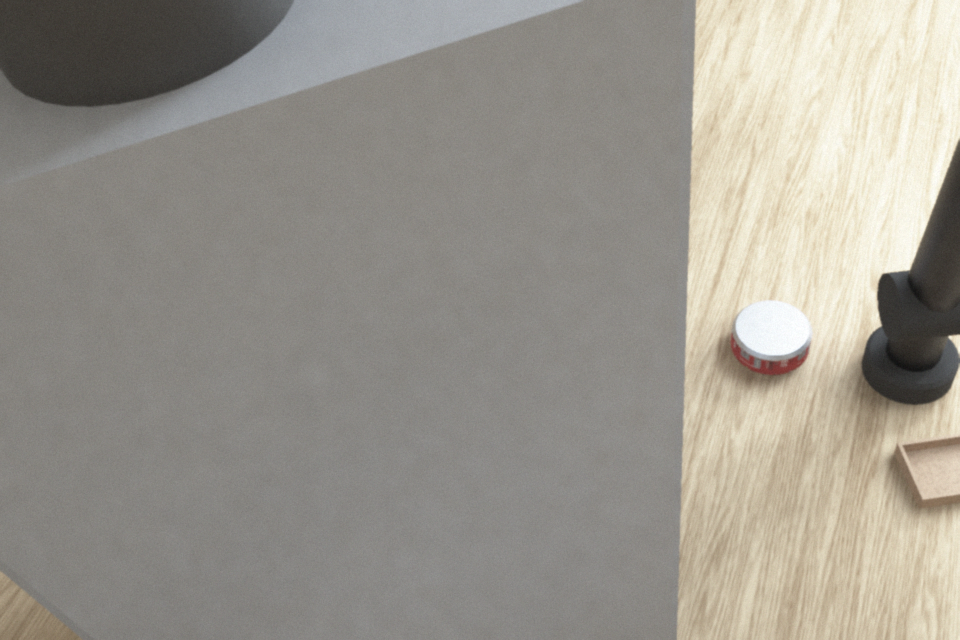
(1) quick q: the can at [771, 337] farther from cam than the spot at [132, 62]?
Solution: yep
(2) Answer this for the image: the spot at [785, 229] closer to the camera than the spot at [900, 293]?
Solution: nope
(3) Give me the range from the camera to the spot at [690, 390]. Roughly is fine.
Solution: 1.04 metres
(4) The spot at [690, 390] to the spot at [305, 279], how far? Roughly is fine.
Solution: 0.76 metres
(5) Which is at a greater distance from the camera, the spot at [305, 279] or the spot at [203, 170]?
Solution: the spot at [305, 279]
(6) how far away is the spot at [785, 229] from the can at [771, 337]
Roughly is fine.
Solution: 0.21 metres
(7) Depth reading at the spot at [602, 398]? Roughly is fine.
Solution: 0.47 metres
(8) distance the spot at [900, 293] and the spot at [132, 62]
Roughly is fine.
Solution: 0.79 metres
